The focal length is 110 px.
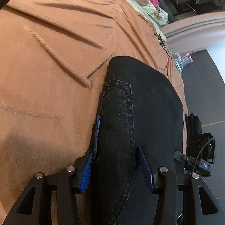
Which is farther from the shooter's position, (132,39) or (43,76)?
(132,39)

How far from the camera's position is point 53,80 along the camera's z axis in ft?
0.308

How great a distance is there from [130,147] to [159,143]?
0.213 feet

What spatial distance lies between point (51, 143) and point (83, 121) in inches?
1.56

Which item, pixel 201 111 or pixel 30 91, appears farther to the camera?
pixel 201 111

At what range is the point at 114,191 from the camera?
83mm

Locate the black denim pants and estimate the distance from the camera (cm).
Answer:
(137, 109), 13.3 cm

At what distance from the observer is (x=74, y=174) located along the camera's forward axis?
0.067 meters

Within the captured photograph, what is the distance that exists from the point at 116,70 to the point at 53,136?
0.111m

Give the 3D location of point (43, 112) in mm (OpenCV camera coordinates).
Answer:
(-59, -1, 82)

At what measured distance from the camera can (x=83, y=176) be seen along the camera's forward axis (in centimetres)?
6.7

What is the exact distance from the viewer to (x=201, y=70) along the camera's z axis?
1.229 m

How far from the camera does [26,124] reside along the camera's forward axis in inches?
2.71

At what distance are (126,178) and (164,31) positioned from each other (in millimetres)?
1645

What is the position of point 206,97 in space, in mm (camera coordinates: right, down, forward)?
(1341, -242, 1145)

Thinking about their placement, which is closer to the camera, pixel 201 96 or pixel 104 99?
pixel 104 99

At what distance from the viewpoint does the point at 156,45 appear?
0.417m

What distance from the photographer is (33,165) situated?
2.54 inches
